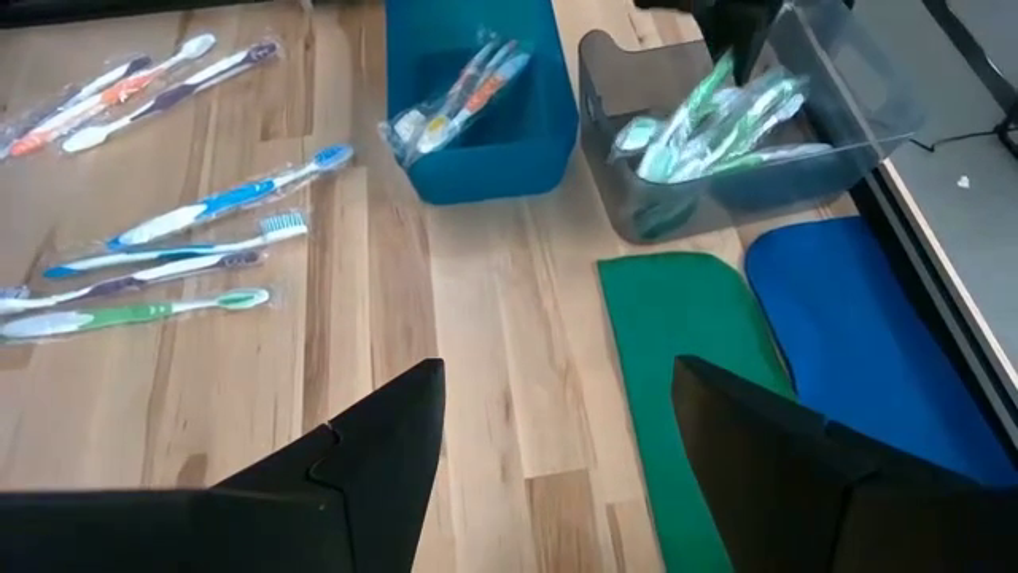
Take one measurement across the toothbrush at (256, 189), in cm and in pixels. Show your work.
Physical size ≈ 18.6 cm
Edge pixels: (110, 249), (352, 151)
Size in pixels = √((352 - 110)² + (249 - 151)²) = 261 px
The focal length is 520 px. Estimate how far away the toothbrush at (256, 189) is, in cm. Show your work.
Depth = focal length · physical size / size in pixels = 520 · 18.6 / 261 = 37.1 cm
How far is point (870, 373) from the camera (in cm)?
32.2
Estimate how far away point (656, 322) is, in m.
0.342
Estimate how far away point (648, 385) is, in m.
0.323
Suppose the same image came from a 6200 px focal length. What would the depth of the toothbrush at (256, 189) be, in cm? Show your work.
Depth = focal length · physical size / size in pixels = 6200 · 18.6 / 261 = 441.8 cm
